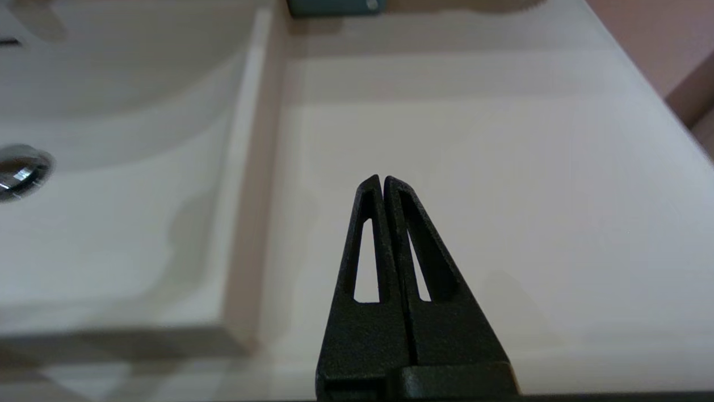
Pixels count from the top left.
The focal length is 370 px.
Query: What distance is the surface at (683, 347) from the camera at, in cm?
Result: Maybe 22.5 centimetres.
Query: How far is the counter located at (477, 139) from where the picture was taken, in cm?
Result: 32.5 centimetres, roughly.
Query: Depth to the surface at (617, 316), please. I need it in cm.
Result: It's about 23.6 centimetres away.
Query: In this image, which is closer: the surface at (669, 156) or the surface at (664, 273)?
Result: The surface at (664, 273), it seems.
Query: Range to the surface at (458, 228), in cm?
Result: That's 27.6 centimetres.
